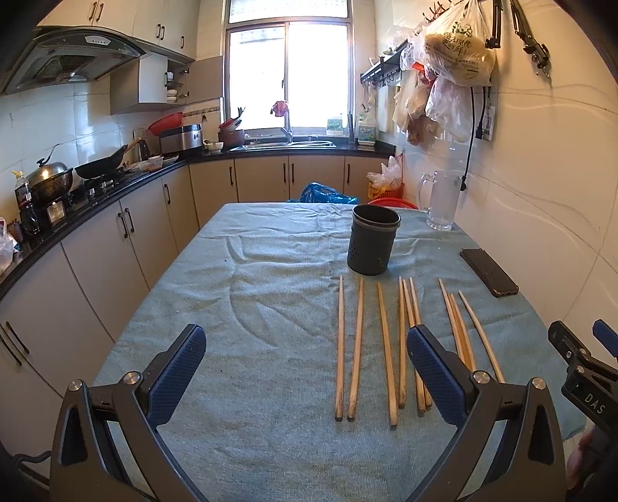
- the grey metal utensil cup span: 12.3 centimetres
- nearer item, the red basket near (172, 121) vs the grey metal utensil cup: the grey metal utensil cup
